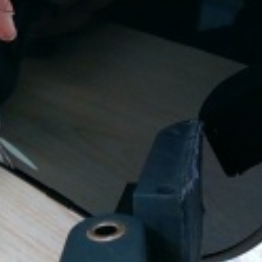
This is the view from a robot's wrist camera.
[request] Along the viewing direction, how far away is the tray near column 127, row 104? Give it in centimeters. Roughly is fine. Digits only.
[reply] 11
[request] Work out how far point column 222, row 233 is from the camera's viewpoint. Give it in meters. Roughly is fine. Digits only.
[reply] 0.12
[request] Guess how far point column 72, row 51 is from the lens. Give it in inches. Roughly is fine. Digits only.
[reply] 5
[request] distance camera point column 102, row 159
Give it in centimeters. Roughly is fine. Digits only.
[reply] 14
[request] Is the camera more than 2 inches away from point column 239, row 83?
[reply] yep
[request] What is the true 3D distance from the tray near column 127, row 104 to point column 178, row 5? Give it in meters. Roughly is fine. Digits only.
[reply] 0.03
